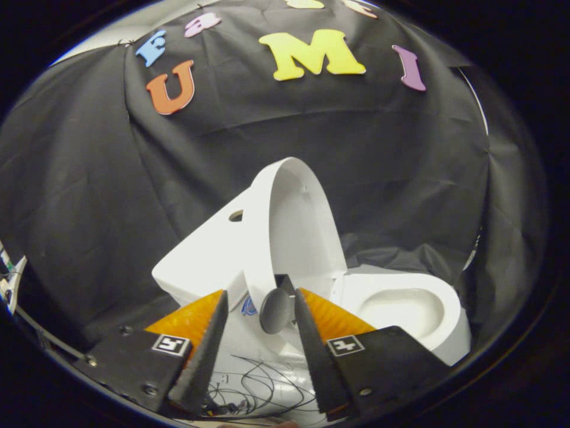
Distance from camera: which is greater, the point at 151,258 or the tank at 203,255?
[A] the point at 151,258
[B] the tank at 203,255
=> [A]
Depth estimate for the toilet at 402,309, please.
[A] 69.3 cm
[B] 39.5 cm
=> [B]
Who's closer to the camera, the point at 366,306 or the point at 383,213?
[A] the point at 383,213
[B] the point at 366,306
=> [B]
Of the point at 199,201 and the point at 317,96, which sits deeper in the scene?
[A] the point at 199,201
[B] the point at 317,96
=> [A]
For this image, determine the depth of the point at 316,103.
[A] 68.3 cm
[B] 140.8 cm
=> [A]
